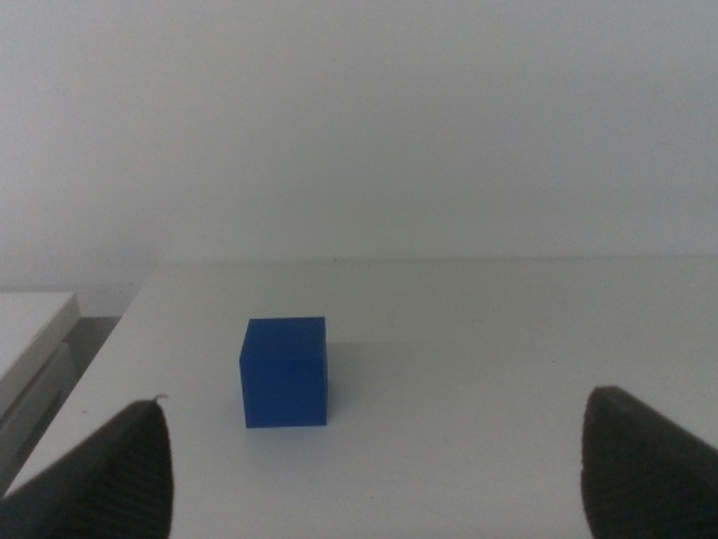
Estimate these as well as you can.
The real-world distance between the spot at pixel <313, 410> and the spot at pixel <259, 175> is approximately 26.5cm.
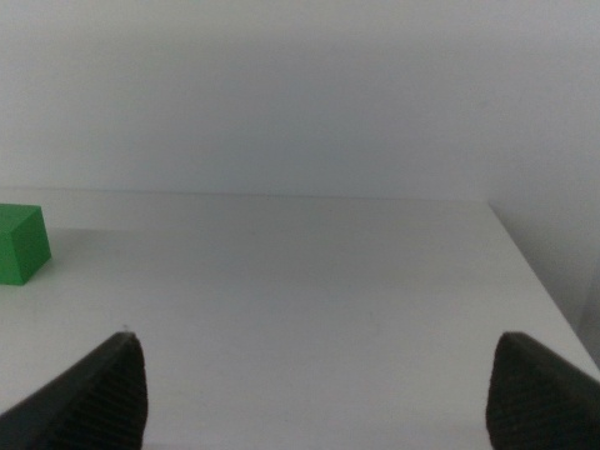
The real-world distance between the spot at pixel <564, 368> and the spot at pixel <99, 115> is approximately 59.0cm.
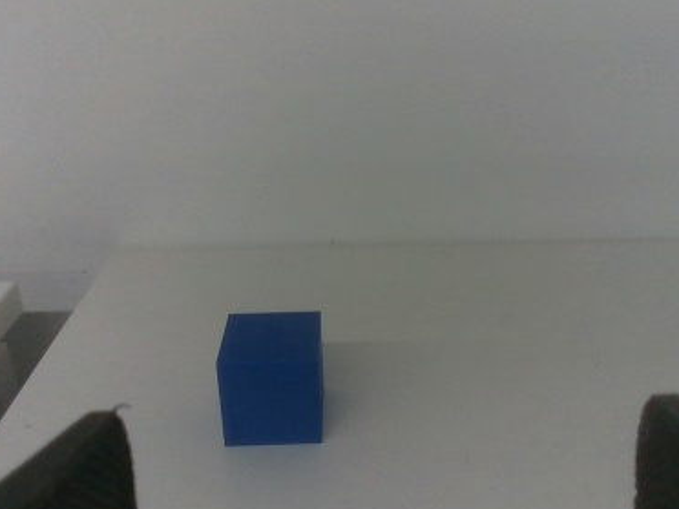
The real-world distance between the spot at pixel <564, 320> and the spot at pixel <449, 135> is approximately 16.3cm.
